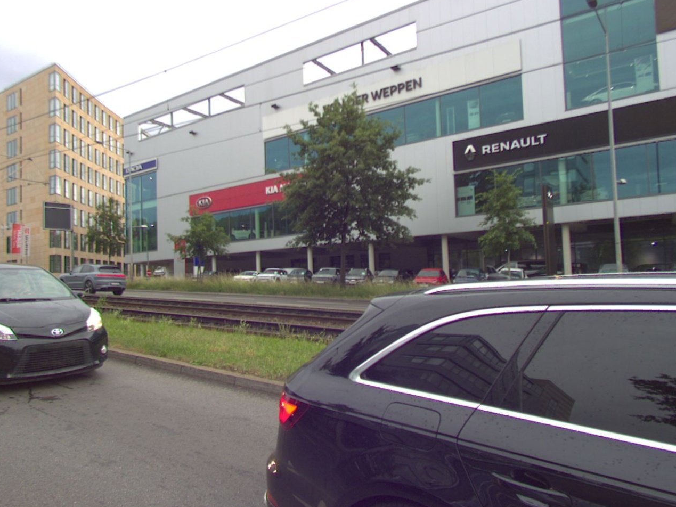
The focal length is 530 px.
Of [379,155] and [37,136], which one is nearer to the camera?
[379,155]

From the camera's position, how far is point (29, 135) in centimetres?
7185

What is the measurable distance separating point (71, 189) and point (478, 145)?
59686 mm

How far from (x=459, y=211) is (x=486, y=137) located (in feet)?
27.3

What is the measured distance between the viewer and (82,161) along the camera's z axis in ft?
252

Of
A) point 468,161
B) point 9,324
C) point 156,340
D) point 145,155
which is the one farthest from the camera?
point 145,155

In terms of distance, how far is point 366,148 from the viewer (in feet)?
94.8

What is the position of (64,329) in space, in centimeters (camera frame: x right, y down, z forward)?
(-343, 93, 642)

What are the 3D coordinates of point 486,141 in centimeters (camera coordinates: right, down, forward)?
(968, -717, 3573)

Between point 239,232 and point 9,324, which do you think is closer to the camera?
point 9,324

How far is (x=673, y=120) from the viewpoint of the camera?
30020mm

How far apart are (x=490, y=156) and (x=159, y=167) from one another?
118ft

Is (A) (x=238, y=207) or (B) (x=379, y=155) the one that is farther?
(A) (x=238, y=207)

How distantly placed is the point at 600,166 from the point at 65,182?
6559cm

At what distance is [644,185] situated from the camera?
30808 millimetres

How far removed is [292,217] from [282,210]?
979 millimetres

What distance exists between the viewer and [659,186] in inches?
1202

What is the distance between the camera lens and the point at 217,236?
3726cm

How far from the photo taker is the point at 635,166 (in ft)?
102

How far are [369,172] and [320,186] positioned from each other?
264cm

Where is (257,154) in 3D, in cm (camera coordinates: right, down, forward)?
(-734, -879, 4791)

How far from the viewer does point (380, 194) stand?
99.1 ft

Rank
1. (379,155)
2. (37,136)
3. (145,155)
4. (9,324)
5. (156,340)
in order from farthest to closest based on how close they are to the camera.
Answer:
(37,136)
(145,155)
(379,155)
(156,340)
(9,324)
